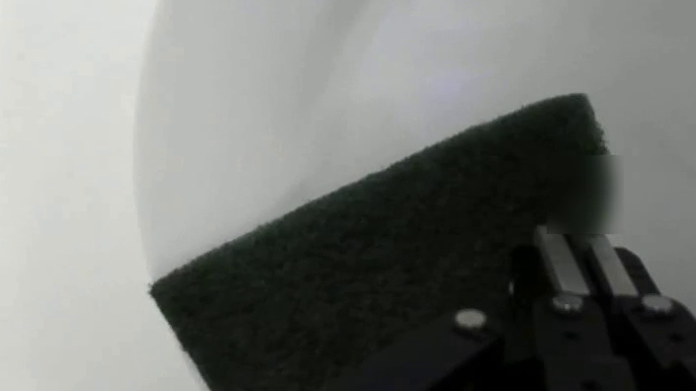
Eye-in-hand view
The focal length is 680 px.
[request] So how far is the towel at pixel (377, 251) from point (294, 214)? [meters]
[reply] ~0.023 meters
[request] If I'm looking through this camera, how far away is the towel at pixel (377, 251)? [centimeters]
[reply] ~17.0 centimeters
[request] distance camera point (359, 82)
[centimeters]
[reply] ~17.4 centimeters
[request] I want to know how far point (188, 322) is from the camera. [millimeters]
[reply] ~171 millimeters
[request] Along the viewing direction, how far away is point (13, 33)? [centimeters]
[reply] ~18.5 centimeters
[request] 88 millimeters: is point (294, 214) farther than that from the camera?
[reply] yes
